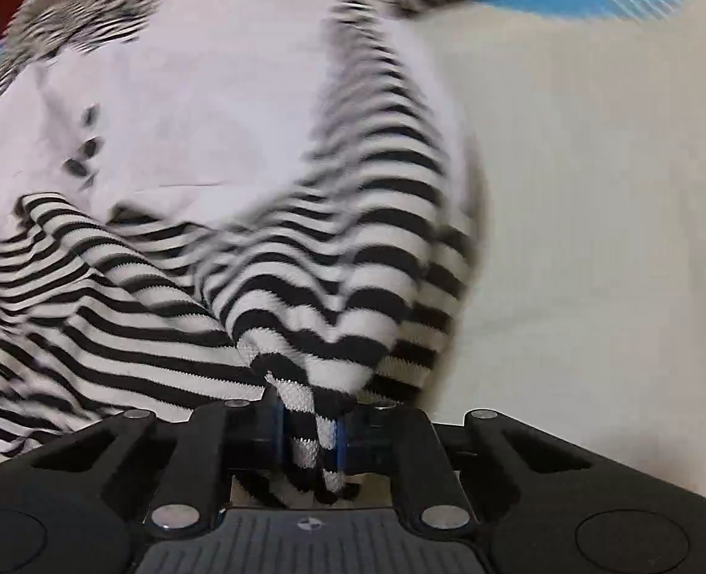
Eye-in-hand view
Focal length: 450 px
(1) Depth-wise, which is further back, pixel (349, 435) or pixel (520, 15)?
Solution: pixel (520, 15)
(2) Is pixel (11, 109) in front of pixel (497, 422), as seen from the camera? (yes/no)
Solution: no
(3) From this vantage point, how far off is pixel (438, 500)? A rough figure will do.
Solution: 63 millimeters
